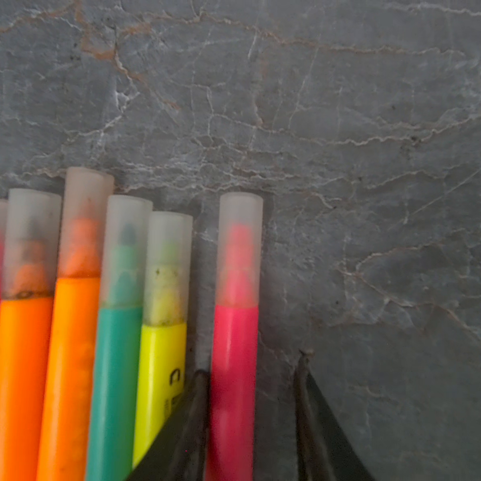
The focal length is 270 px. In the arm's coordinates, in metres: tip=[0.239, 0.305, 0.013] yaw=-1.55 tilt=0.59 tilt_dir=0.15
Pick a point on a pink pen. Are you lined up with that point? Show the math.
Pink pen: pixel (233, 375)
Where the gripper would land: (245, 386)
Gap right in the picture ~ -0.003 m
Gap up in the picture ~ 0.006 m
Picture right, in the arm's axes = (cos(yaw), sin(yaw)) = (cos(-1.55), sin(-1.55)) = (0.021, -1.000)
Picture up, in the arm's axes = (-sin(yaw), cos(yaw)) = (1.000, 0.021)
Move = gap right * picture right + gap up * picture up = -0.003 * (0.021, -1.000) + 0.006 * (1.000, 0.021) = (0.006, 0.003) m
New position = tip + move = (0.239, 0.305) + (0.006, 0.003) = (0.245, 0.308) m
Distance to move = sqrt(0.006**2 + 0.003**2) = 0.007 m
Lined up (within 0.02 m)? 0.007 < 0.02, so yes
